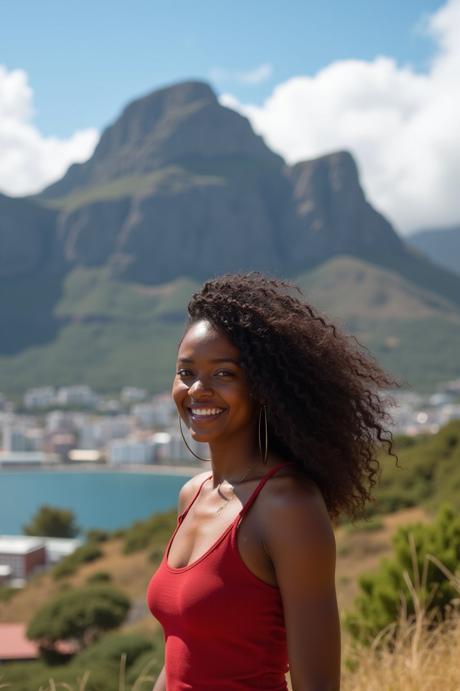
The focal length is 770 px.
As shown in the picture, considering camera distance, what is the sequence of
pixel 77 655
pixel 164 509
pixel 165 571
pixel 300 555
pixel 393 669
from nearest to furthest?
pixel 300 555 → pixel 165 571 → pixel 393 669 → pixel 77 655 → pixel 164 509

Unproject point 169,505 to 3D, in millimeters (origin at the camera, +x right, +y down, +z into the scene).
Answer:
(-3990, 10468, 50625)

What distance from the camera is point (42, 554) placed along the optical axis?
28.0m

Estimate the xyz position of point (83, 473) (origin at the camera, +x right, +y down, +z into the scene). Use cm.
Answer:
(-1279, 1122, 6756)

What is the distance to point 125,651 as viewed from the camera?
1045 centimetres

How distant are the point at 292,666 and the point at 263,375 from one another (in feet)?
1.58

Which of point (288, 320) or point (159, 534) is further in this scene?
point (159, 534)

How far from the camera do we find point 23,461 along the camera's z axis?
68562 mm

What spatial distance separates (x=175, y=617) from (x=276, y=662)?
187 millimetres

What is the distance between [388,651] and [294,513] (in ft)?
6.11

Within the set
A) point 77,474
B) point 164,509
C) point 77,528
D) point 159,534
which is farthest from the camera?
point 77,474

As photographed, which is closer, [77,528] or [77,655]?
[77,655]

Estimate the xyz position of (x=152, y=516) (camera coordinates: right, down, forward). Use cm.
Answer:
(-232, 510, 2309)

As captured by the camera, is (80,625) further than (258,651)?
Yes

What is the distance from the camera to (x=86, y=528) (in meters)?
44.7

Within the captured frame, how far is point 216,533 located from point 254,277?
21.7 inches

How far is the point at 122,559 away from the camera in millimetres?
20375

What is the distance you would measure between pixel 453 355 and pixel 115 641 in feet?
236

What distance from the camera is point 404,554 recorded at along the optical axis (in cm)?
352

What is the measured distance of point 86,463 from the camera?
72375 mm

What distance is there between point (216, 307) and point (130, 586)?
16.7 meters

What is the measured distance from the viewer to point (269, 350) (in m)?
1.41

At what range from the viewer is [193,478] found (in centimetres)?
165
